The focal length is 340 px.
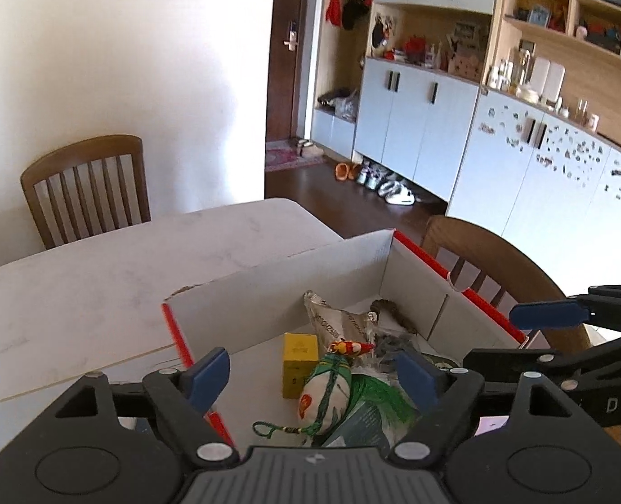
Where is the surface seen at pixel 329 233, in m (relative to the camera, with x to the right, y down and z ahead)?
(0.032, -0.032, 0.570)

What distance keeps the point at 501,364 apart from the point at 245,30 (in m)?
1.269

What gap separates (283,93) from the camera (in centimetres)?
283.9

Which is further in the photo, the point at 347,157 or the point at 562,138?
the point at 347,157

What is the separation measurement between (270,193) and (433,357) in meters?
2.060

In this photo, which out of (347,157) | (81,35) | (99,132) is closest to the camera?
(81,35)

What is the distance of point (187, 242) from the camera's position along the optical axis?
51.6cm

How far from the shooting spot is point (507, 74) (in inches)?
58.78

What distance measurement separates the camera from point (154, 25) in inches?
32.63

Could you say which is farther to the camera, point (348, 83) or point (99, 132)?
point (348, 83)

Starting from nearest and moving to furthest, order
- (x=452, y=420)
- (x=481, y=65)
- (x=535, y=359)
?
1. (x=452, y=420)
2. (x=535, y=359)
3. (x=481, y=65)

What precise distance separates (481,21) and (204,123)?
70.34 inches

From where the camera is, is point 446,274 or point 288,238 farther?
point 288,238

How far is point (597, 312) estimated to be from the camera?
139 millimetres

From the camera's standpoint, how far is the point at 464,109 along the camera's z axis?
5.497 ft

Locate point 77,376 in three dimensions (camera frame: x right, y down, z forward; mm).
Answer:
(-269, 137, 298)

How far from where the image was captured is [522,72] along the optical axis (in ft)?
4.816

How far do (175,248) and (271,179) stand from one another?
2085 millimetres

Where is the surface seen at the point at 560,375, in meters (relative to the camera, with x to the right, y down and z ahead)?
(0.100, 0.048, 0.100)

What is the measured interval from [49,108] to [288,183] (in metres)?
1.829

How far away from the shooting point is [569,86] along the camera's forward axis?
1300mm

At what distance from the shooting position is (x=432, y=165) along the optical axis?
2.008m

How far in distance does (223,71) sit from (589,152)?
1642 mm
